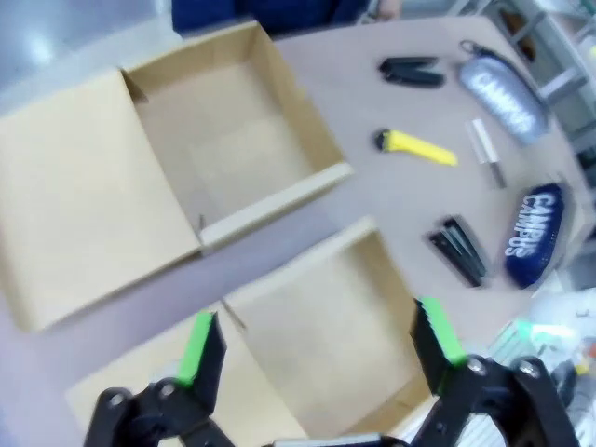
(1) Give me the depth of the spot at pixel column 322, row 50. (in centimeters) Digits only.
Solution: 50.6
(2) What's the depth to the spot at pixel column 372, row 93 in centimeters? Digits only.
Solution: 51.3
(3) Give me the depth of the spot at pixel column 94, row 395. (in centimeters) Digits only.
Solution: 25.9
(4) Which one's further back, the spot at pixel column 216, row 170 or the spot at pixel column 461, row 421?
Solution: spot at pixel column 216, row 170
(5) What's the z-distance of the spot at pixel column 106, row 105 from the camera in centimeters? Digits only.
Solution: 31.0
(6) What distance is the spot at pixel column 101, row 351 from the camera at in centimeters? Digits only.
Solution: 33.9
